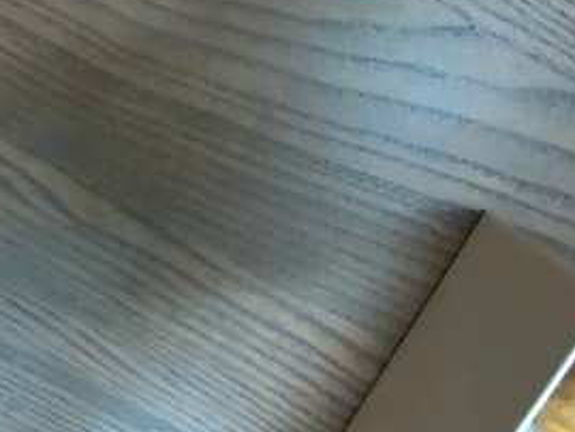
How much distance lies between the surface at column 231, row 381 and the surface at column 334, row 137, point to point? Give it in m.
approx 0.104 m
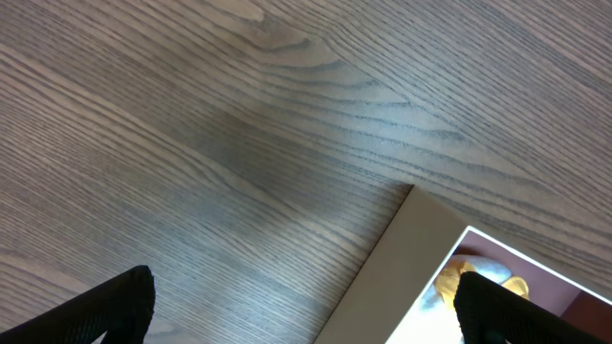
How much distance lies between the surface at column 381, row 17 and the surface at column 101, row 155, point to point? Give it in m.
approx 0.250 m
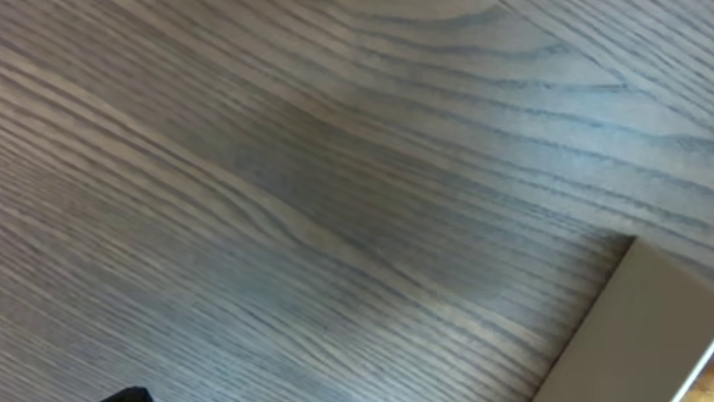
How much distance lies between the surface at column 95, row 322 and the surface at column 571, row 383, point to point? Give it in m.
approx 0.223 m
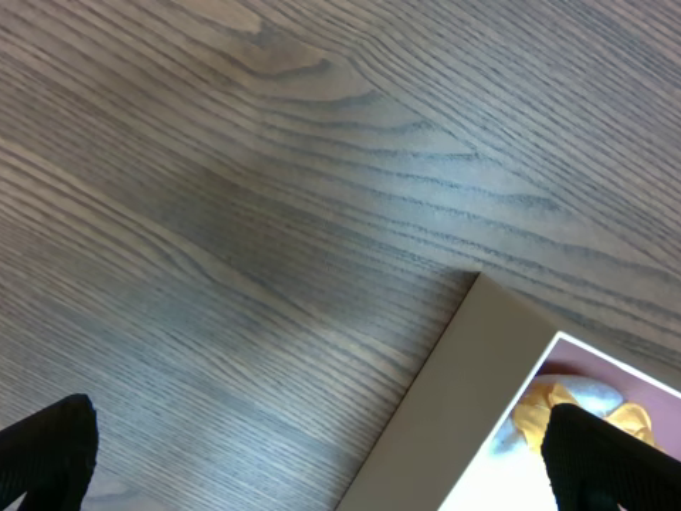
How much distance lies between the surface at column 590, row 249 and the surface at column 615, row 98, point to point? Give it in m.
approx 0.081 m
